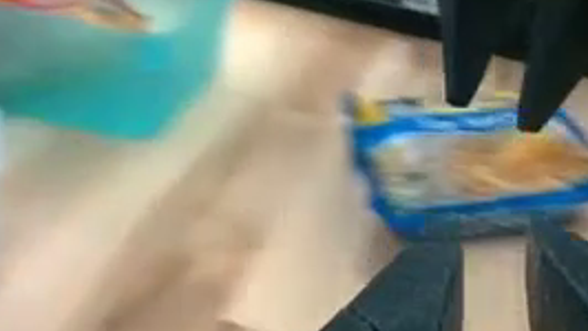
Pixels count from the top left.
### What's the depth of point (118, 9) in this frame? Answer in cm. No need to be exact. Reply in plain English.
Along the camera's viewing axis, point (118, 9) is 41 cm out.

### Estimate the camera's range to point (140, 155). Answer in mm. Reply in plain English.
From the viewpoint of this photo, point (140, 155) is 394 mm away.

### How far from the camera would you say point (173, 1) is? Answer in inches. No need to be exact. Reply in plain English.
From the lens, point (173, 1) is about 18 in away.

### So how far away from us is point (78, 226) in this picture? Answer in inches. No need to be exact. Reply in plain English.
From the lens, point (78, 226) is about 14 in away.

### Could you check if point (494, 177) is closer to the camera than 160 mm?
no

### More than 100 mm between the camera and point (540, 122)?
yes

